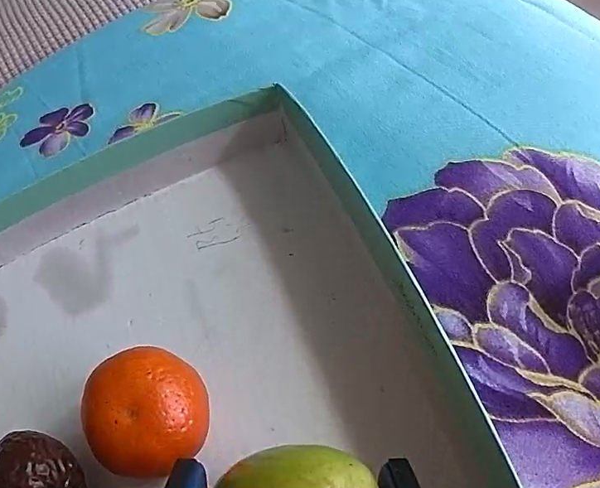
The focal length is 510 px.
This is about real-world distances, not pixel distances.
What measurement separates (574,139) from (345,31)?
14.1 centimetres

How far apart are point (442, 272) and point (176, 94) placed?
17.5 centimetres

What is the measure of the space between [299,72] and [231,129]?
0.067 meters

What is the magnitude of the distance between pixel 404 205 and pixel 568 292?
7.0cm

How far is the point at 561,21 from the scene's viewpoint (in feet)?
0.867

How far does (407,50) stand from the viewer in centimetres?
25.6

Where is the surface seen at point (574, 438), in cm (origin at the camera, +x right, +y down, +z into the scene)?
(8.9, 5.8, 13.7)

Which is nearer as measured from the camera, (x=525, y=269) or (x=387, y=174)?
(x=525, y=269)

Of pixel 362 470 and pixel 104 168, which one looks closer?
pixel 362 470

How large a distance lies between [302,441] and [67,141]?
8.29 inches

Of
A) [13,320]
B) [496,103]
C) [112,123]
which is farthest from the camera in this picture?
[112,123]

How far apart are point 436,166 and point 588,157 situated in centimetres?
7.1

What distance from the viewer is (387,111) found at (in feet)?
0.745

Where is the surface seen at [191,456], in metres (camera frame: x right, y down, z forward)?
(-0.031, 0.060, 0.134)

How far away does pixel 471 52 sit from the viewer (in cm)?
24.7

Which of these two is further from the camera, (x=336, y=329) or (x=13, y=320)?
(x=13, y=320)

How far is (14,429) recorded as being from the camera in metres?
0.162

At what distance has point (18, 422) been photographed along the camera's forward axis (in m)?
0.163

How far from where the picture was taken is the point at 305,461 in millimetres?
107

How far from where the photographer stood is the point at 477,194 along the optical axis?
7.52 inches

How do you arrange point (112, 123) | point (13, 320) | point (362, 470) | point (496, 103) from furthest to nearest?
point (112, 123)
point (496, 103)
point (13, 320)
point (362, 470)

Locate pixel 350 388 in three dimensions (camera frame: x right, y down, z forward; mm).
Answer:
(16, 45, 156)

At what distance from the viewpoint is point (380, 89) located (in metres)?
0.238
